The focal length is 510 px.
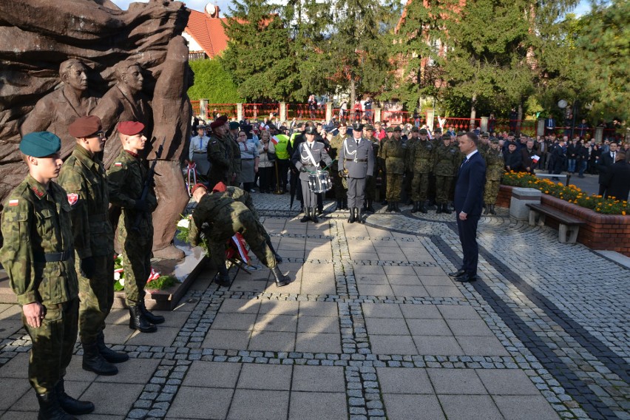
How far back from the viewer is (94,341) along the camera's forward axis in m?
4.23

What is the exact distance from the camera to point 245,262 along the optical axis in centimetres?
685

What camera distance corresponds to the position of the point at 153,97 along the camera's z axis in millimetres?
6664

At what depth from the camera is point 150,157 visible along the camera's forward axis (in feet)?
22.2

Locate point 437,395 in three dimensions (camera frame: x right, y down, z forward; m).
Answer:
(0.97, 1.47, 4.06)

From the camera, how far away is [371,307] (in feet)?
19.1

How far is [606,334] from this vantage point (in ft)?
17.7

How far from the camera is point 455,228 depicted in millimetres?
10195

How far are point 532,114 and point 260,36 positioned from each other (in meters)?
18.0

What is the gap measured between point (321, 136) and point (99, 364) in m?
9.17

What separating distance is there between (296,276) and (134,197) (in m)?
2.67

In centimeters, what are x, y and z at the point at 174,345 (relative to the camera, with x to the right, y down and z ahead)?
(-131, 126, 476)

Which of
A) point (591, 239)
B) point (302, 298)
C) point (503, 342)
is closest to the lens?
point (503, 342)

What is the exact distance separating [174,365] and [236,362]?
0.53m

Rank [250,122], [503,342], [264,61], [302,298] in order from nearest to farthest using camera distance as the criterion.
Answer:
1. [503,342]
2. [302,298]
3. [250,122]
4. [264,61]

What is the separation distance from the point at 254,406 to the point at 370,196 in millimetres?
8239

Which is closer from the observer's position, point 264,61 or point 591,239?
point 591,239

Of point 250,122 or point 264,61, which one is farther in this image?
point 264,61

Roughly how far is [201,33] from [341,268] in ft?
140

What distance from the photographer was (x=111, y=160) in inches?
249

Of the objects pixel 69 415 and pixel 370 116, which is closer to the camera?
pixel 69 415

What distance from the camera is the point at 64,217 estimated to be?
136 inches

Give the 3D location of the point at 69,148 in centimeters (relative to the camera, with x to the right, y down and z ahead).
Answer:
(-286, -71, 599)
